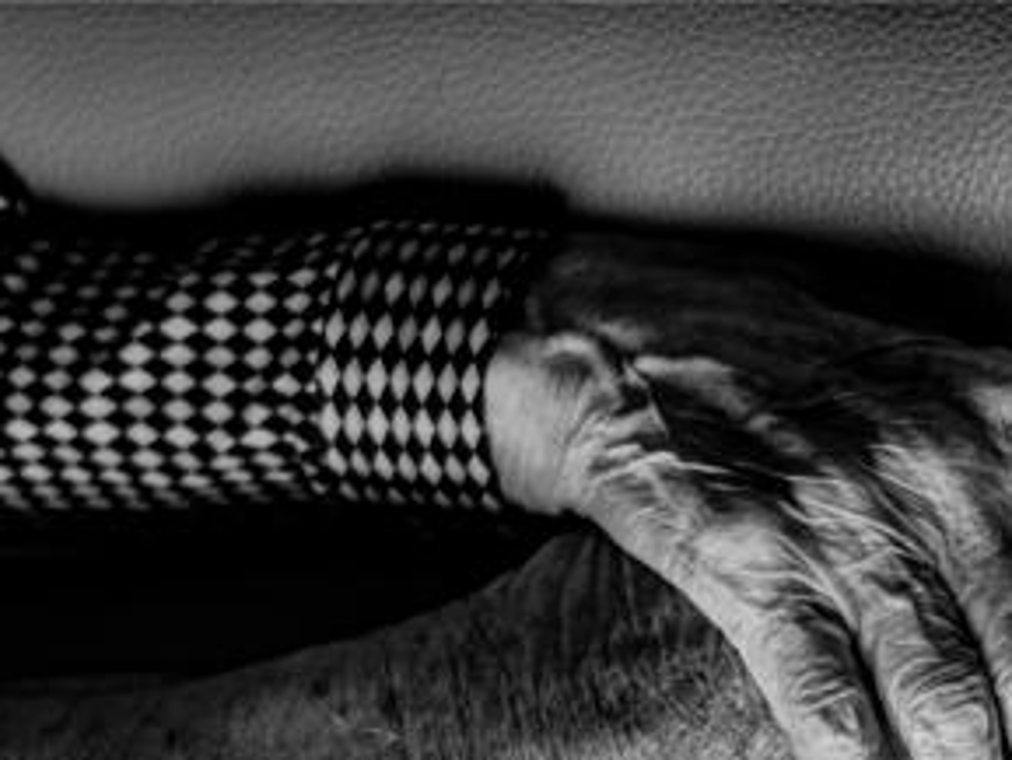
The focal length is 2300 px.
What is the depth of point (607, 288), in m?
0.47
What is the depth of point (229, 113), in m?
0.50
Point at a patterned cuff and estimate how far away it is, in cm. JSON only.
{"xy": [411, 365], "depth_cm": 47.7}
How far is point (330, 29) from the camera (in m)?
0.49
